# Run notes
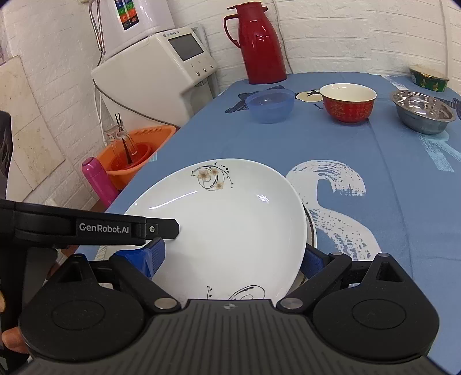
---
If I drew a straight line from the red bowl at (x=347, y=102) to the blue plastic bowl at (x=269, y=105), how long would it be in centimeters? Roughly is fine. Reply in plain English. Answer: Around 14 cm, point to point.
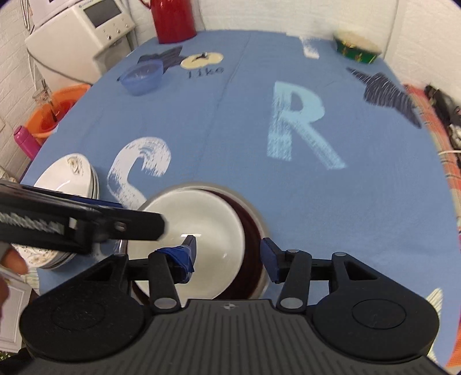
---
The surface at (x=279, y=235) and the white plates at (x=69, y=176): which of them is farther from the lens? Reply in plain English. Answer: I'd go with the white plates at (x=69, y=176).
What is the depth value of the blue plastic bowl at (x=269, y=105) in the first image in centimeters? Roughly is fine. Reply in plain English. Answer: I'd say 37 cm.
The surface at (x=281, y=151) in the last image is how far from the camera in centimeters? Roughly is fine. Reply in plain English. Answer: The camera is 29 cm from the surface at (x=281, y=151) in the last image.
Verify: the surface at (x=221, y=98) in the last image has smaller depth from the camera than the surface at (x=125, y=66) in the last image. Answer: Yes.
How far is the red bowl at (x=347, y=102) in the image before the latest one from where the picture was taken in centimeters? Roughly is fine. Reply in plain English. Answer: The red bowl at (x=347, y=102) in the image before the latest one sits about 28 cm away.
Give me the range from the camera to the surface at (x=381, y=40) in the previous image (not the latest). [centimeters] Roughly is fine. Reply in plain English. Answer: I'd say 46 cm.
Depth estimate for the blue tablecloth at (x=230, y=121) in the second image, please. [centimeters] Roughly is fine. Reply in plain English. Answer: Depth: 33 cm.
